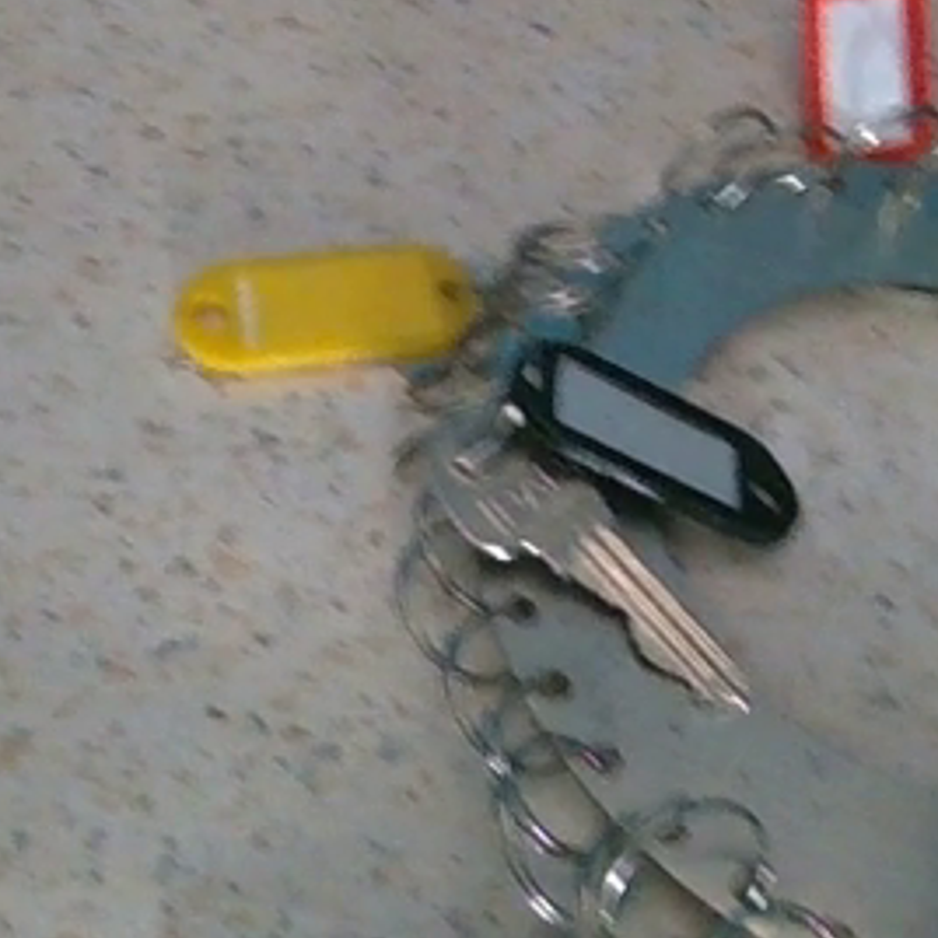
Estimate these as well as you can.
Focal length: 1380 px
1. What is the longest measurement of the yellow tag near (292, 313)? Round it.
0.05 m
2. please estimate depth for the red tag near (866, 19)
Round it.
0.25 m
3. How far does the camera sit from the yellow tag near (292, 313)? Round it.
0.22 m
